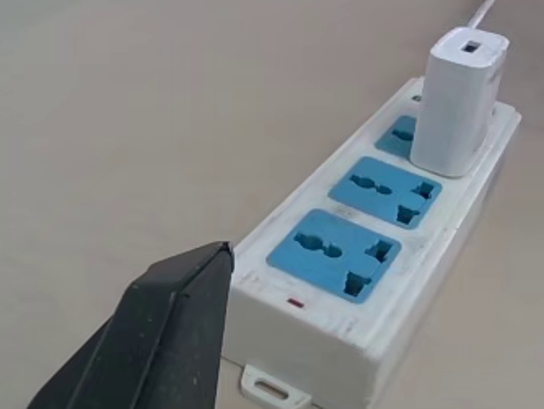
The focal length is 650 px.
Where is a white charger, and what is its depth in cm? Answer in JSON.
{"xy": [465, 64], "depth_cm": 22.0}
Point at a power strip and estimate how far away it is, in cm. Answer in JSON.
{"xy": [339, 276], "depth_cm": 19.3}
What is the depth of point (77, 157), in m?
0.275
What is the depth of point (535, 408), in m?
0.207
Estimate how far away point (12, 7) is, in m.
0.385
